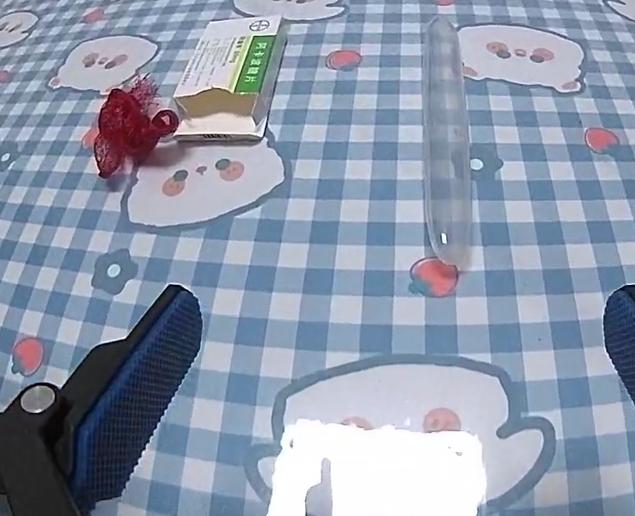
1. Looking at this photo, what's the depth of pixel (492, 512)?
around 186 mm
2. Which of pixel (519, 467) and pixel (158, 206) is the camera farther from?
pixel (158, 206)
3. Let me know whether pixel (447, 233) is farther from the camera than 100 mm.
yep
4. Is pixel (116, 370) nearer to the point the photo was taken from than pixel (550, 360)?
yep
5. How much distance separates the camera from pixel (36, 60)?
around 412 mm
